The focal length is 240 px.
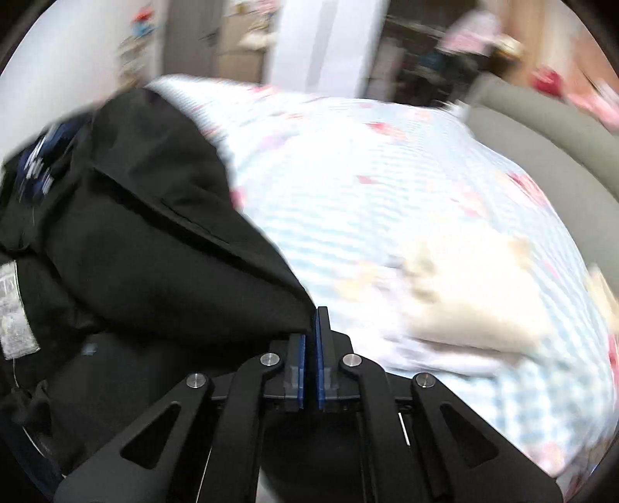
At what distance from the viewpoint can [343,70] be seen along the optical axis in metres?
1.36

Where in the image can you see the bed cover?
(387, 185)

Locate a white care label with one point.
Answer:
(14, 309)

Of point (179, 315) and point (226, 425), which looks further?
point (179, 315)

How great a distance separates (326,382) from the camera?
0.07m

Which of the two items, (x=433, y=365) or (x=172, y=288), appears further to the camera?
(x=433, y=365)

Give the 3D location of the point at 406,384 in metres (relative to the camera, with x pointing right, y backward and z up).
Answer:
(0.033, -0.068, -0.043)

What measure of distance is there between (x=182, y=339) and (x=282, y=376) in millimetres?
55

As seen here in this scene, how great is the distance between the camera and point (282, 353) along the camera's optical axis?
0.278 feet

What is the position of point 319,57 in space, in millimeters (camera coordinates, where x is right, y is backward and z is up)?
(72, -1315, 1475)

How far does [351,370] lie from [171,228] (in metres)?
0.10

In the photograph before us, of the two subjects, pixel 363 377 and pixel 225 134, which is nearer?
pixel 363 377

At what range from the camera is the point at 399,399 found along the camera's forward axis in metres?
0.06

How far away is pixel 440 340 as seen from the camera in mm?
185

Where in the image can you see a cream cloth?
[464, 309]

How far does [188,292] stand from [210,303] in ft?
0.04

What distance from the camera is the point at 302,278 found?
223mm

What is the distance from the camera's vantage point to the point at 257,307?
99 millimetres

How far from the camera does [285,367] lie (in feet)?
0.25
